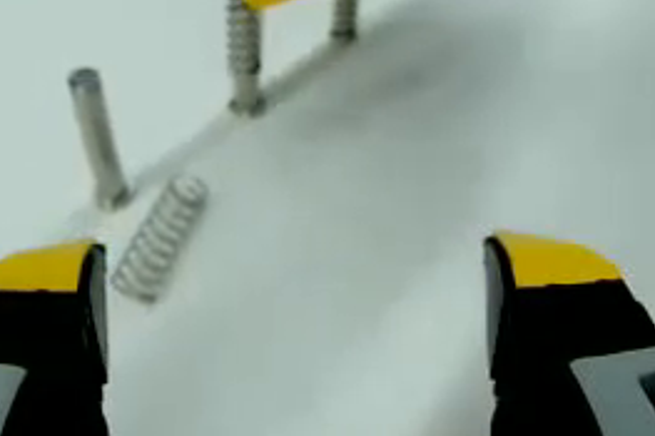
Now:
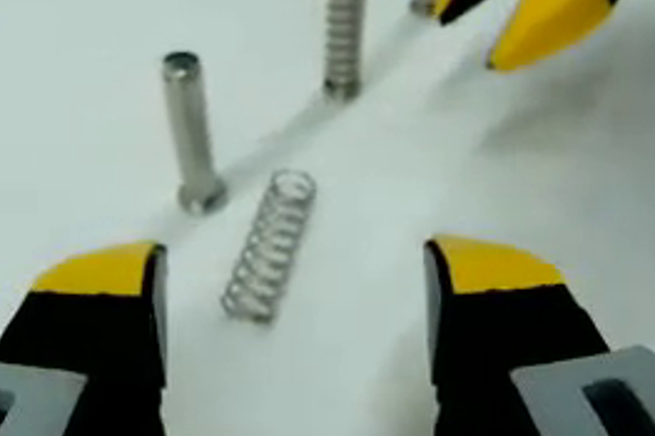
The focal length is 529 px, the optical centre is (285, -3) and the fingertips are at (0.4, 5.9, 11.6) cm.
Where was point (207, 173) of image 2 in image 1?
[115, 175]
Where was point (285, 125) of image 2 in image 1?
[193, 136]
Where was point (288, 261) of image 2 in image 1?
[175, 250]
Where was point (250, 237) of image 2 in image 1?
[142, 228]
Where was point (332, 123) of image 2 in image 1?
[236, 134]
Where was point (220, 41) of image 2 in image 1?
[144, 59]
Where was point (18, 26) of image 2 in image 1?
out of view
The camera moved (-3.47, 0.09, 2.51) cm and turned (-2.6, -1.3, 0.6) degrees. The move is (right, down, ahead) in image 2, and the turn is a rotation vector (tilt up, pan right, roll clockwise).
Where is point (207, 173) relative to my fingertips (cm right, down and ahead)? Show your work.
In image 1: (115, 175)
Lens distortion: too large to triangulate
Depth by eye ≈ 16.0 cm
Right of the camera ≈ -2.5 cm
Down from the camera ≈ 5.6 cm
From the fingertips = (right, down, depth) − fingertips = (-2.5, 5.6, 16.0) − (0.4, 5.9, 11.6) = (-2.9, -0.3, 4.4) cm
Between the fingers? no
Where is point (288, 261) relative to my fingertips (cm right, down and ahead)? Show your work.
In image 1: (175, 250)
Lens distortion: too large to triangulate
Depth by eye ≈ 14.7 cm
Right of the camera ≈ 0.1 cm
Down from the camera ≈ 8.0 cm
From the fingertips = (right, down, depth) − fingertips = (0.1, 8.0, 14.7) − (0.4, 5.9, 11.6) = (-0.3, 2.1, 3.1) cm
Between the fingers? no
